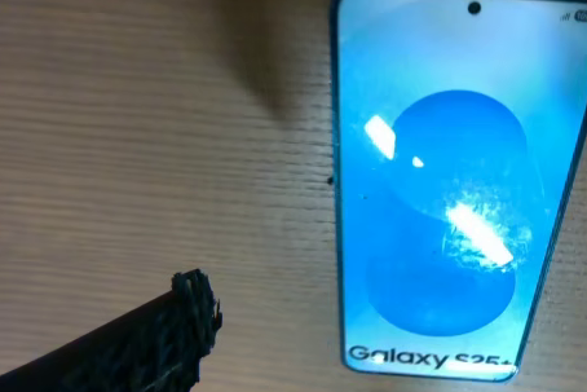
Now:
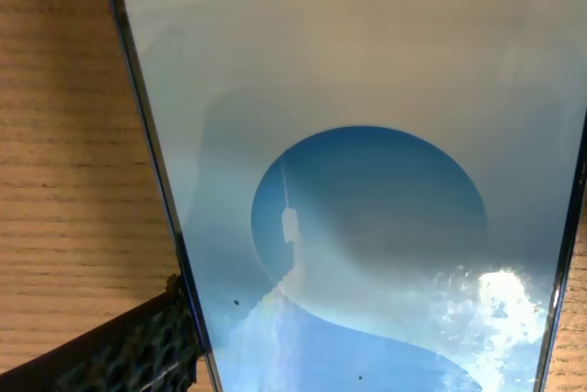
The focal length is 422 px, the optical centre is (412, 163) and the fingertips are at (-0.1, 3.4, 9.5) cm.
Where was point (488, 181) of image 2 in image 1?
[528, 125]
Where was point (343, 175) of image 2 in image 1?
[445, 121]
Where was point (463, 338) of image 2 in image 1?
[503, 227]
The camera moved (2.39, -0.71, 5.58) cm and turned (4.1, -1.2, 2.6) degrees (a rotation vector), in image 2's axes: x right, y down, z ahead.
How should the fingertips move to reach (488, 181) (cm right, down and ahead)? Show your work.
Match in image 1: (528, 125)
Lens distortion: small
Corrected for the turn = (528, 125) rotated by (-4.1, 1.2, -2.6) degrees = (536, 150)
Shift in x = 536 - 488 = 48 px
Pixels from centre = 536 - 412 = 124 px
Depth = (focal length · move right - pixels from centre · move ahead) / shift = (422 · 2.39 - 124 · 5.58) / 48 = (1008.58 - 691.92) / 48 = 316.66 / 48 = 6.6 cm
Right of the camera = (x - centre x) · depth / focal length = (488 - 412) · 6.6 / 422 = 1.2 cm
Down from the camera = (y - centre y) · depth / focal length = (181 - 163) · 6.6 / 422 = 0.3 cm
Offset = (right, down, depth) - fingertips = (1.2, 0.3, 6.6) - (-0.1, 3.4, 9.5) = (1.3, -3.1, -2.9) cm
Between the fingers? no
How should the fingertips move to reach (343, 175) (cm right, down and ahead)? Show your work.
Match in image 1: (445, 121)
Lens distortion: small
Corrected for the turn = (445, 121) rotated by (-4.1, 1.2, -2.6) degrees = (452, 150)
Shift in x = 452 - 343 = 109 px
Pixels from centre = 452 - 412 = 40 px
Depth = (focal length · move right - pixels from centre · move ahead) / shift = (422 · 2.39 - 40 · 5.58) / 109 = (1008.58 - 223.2) / 109 = 785.38 / 109 = 7.2 cm
Right of the camera = (x - centre x) · depth / focal length = (343 - 412) · 7.2 / 422 = -1.2 cm
Down from the camera = (y - centre y) · depth / focal length = (175 - 163) · 7.2 / 422 = 0.2 cm
Offset = (right, down, depth) - fingertips = (-1.2, 0.2, 7.2) - (-0.1, 3.4, 9.5) = (-1.1, -3.2, -2.3) cm
Between the fingers? no
